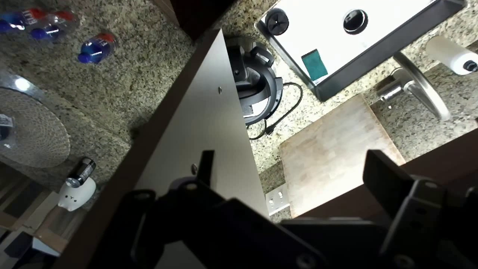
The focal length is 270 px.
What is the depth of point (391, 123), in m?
0.913
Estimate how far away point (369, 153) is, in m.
0.158
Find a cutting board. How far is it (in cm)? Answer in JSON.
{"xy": [322, 152], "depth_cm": 97.5}
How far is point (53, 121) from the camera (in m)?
1.045
